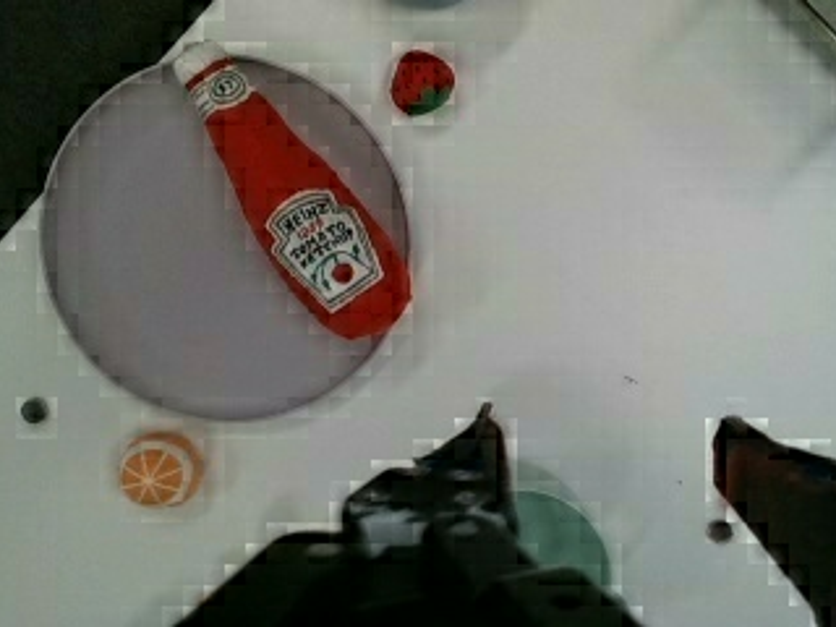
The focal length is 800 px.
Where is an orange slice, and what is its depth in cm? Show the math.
Position in the image: (160, 463)
Edge pixels: (121, 468), (202, 468)
Size in pixels = 202 - 121 = 81 px
True size ≈ 5.6 cm
Distance = focal length · true size / size in pixels = 800 · 5.6 / 81 = 55.3 cm
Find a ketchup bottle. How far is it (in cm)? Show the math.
Position in the image: (327, 244)
Edge pixels: (247, 218), (322, 161)
Size in pixels = √((322 - 247)² + (218 - 161)²) = 94 px
True size ≈ 6.1 cm
Distance = focal length · true size / size in pixels = 800 · 6.1 / 94 = 51.9 cm
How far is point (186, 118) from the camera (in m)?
0.557
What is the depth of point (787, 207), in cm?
57.6
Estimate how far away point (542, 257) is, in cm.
57.1
